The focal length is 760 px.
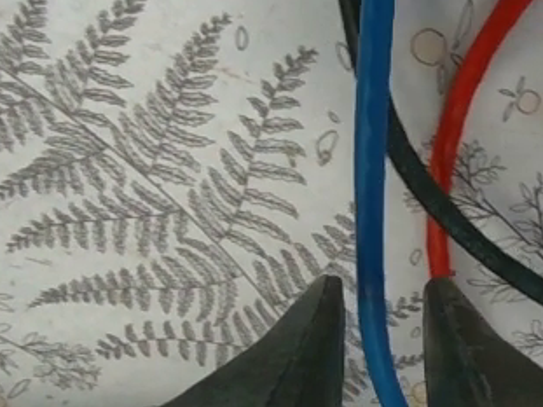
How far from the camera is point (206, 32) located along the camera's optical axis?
0.168 metres

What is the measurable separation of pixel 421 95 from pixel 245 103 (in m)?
0.041

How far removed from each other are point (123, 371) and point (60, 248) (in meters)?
0.043

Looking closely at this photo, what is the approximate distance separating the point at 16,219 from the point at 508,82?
0.124 m

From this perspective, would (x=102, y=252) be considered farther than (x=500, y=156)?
Yes

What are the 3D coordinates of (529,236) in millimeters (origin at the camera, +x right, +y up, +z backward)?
(68, -9, -190)

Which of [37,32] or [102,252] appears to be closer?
[37,32]

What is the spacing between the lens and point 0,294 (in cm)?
20.9

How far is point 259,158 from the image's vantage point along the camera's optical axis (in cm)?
18.3

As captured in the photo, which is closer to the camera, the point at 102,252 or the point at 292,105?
the point at 292,105

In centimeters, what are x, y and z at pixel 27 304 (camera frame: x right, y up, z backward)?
(-6.3, -2.7, -21.0)

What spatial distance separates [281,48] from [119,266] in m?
0.073

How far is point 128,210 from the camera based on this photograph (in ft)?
0.634

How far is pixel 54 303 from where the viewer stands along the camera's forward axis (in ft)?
0.688

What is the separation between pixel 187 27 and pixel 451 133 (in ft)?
0.209

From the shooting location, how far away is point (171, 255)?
20.0 cm

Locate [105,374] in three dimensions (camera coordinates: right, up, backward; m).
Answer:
(-0.045, -0.048, -0.222)

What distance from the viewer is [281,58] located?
0.170m

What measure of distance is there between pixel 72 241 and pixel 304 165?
6.2cm

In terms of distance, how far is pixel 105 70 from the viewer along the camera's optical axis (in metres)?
0.174

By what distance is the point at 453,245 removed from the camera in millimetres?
192
